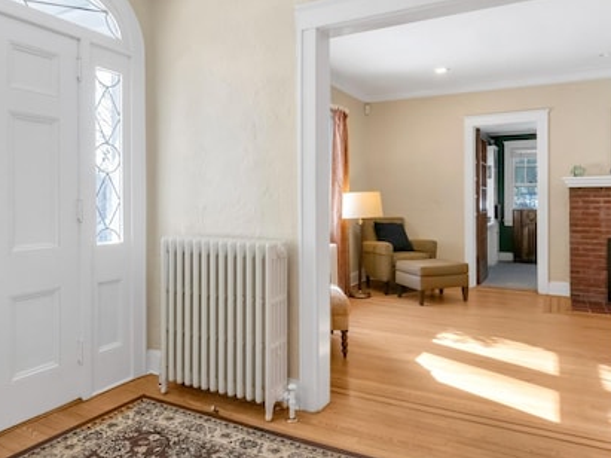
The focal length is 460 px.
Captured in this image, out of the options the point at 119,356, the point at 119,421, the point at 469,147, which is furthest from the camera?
the point at 469,147

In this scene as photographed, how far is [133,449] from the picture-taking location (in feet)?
7.67

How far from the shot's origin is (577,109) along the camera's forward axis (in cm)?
547

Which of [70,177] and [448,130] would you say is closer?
[70,177]

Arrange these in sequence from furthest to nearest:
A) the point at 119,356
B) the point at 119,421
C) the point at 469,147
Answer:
the point at 469,147 > the point at 119,356 > the point at 119,421

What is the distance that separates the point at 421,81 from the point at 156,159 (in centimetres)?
382

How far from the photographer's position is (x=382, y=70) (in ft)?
17.3

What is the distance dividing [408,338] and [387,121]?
3.53m

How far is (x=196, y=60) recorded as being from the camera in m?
3.02

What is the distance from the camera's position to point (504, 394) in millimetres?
2940

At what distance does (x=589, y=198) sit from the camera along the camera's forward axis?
533 centimetres

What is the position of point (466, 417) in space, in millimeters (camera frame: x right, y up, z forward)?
(899, -1043, 2660)

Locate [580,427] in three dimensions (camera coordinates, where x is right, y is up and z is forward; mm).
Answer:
(1460, -1046, 2519)

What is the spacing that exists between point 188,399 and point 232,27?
2.32 meters

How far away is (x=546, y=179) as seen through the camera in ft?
18.8

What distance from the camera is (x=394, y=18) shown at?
7.91ft

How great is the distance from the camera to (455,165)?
6171 millimetres

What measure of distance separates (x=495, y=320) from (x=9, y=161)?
4.28m

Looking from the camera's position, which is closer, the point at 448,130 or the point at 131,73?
the point at 131,73

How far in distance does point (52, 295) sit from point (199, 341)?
88 centimetres

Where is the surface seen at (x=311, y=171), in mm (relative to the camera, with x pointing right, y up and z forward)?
(36, 330, 2625)

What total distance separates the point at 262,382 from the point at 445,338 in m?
2.04

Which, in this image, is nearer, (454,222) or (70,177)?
(70,177)
